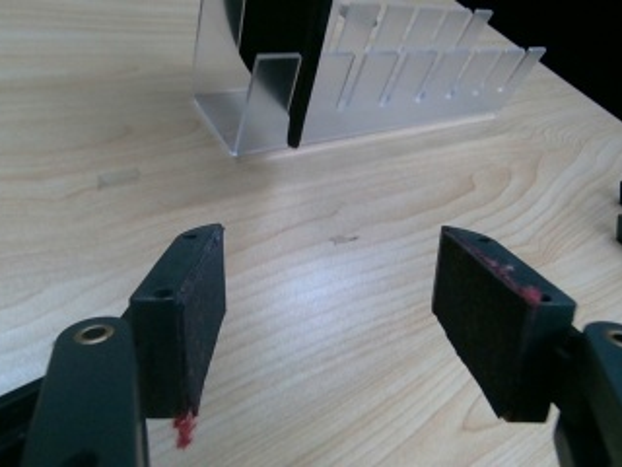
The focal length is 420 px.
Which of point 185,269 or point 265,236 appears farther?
point 265,236

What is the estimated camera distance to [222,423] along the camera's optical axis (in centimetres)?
16.0

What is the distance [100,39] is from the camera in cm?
29.0

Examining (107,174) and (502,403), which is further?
(107,174)

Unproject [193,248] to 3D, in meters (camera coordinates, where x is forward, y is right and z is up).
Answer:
(0.088, -0.025, -0.003)

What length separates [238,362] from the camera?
0.18m

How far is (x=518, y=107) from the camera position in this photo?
44.8 centimetres

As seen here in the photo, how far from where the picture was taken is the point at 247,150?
26.0cm

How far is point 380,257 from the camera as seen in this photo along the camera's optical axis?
0.24 m

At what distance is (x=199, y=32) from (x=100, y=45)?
0.276 feet

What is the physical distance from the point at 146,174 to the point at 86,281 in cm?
7.2

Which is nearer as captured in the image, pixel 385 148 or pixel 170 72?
pixel 170 72

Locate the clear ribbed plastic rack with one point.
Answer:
[383,88]

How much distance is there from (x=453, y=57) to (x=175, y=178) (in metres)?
0.22

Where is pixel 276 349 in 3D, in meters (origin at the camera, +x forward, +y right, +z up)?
(0.187, -0.015, -0.052)

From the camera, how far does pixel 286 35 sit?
22.7cm

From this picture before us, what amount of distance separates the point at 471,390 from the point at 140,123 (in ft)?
0.76

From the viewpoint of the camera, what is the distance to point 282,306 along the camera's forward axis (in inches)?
7.96
